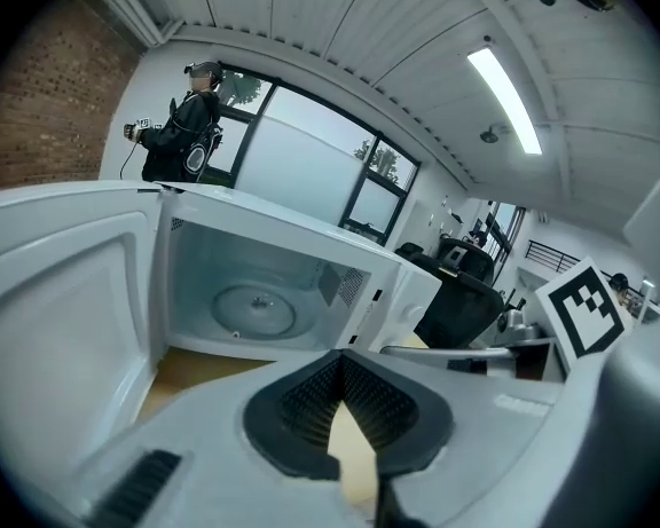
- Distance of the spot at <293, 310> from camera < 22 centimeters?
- no
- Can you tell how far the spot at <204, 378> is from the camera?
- 19.5 centimeters
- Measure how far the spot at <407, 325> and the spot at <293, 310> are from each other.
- 24.5 centimeters
